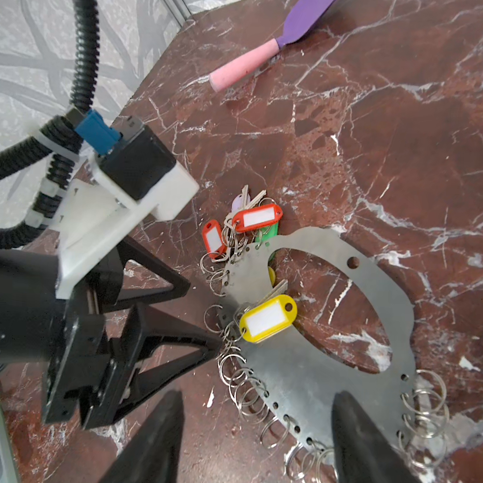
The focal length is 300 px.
Can you confirm the yellow key near (271, 316) lies to the right of the end effector? (Y/N)
Answer: Y
How far in the gripper's pointing direction does the tag near (257, 218) lie beyond the fingertips? Reply in plain English.
Answer: Moving straight along its axis, the tool tip reaches the level of the tag near (257, 218) after 19.1 cm.
How far in front of the end effector tip, along its axis, is the yellow key near (271, 316)? Reply in plain English.
Answer: In the pointing direction, the distance still to close between the jaws and the yellow key near (271, 316) is 11.3 cm.
Lateral offset, tool tip to the tag near (257, 218)? Reply in plain English.
Answer: Lining my fingers up with the tag near (257, 218) takes a sideways move of 0.6 cm to the right.
